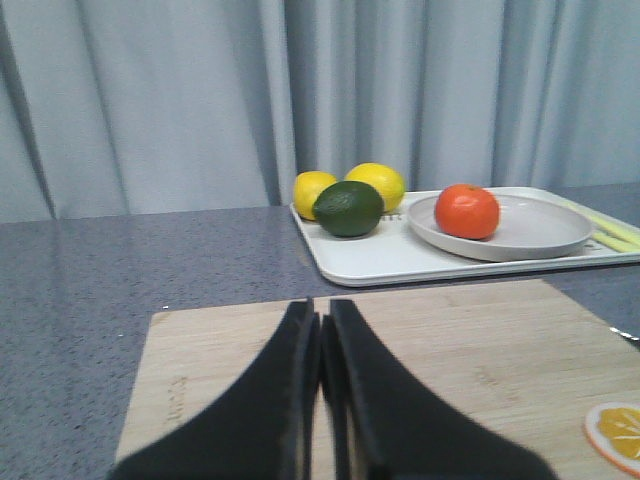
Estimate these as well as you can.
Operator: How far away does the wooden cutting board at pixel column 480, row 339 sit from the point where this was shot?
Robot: 14 in
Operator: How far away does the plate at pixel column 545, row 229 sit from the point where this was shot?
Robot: 23 in
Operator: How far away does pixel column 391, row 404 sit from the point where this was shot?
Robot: 3 in
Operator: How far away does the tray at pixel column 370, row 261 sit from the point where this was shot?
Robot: 20 in
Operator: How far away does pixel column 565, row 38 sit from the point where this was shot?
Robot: 28 in
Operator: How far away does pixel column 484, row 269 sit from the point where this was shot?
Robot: 19 in
